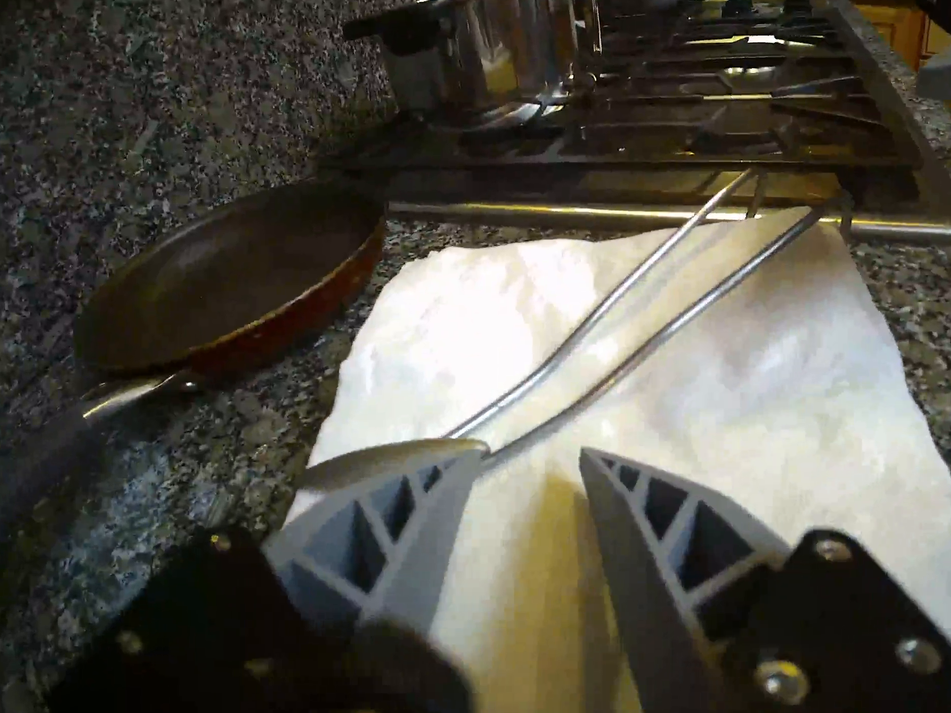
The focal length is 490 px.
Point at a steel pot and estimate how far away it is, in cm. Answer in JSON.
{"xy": [476, 58], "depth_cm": 36.0}
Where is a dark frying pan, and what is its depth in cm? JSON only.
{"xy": [219, 296], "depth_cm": 31.1}
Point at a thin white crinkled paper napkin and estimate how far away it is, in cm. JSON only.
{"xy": [779, 404], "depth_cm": 12.5}
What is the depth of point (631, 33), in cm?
71.3
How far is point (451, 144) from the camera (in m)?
0.416
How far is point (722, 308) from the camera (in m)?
0.154
